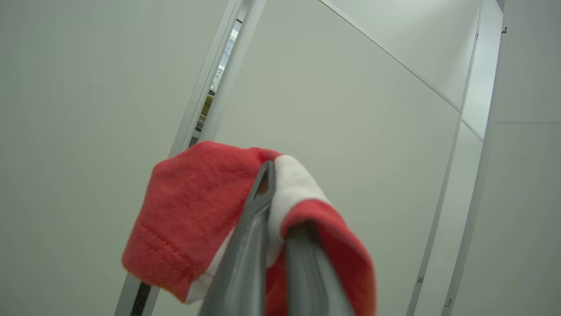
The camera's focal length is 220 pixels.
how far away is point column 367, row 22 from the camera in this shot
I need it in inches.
About 26.5 inches from the camera.

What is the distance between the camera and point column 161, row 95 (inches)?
Roughly 17.6 inches from the viewpoint.

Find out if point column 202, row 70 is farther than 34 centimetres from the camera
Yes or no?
Yes.

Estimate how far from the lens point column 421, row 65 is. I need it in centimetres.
About 81.9 centimetres from the camera.

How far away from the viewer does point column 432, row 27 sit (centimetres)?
Approximately 83.2 centimetres.

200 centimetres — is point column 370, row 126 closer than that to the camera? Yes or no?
Yes.

